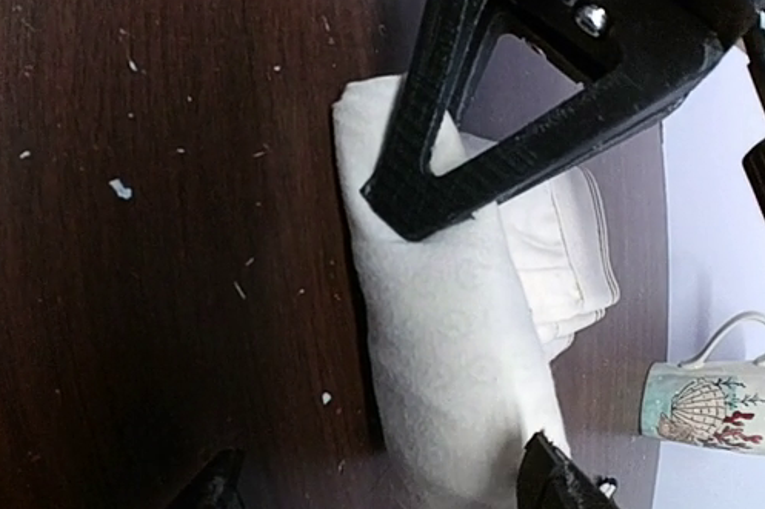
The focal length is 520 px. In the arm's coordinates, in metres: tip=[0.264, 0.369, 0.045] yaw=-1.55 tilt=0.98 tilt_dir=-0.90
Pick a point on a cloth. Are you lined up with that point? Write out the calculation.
Cloth: at (464, 389)
Going straight down, the gripper lands at: (282, 439)
Error right in the image ≈ 0.020 m
Error up in the image ≈ 0.015 m
Image right, in the arm's axes = (cos(yaw), sin(yaw)) = (cos(-1.55), sin(-1.55)) = (0.021, -1.000)
Image up, in the arm's axes = (-sin(yaw), cos(yaw)) = (1.000, 0.021)
Move = error right × image right + error up × image up = 0.020 × (0.021, -1.000) + 0.015 × (1.000, 0.021) = (0.015, -0.020) m
New position = tip + move = (0.264, 0.369) + (0.015, -0.020) = (0.279, 0.349) m
Length of the move = √(0.015² + (-0.020)²) = 0.025 m
Lined up (within 0.02 m)? 0.025 ≥ 0.02, so no
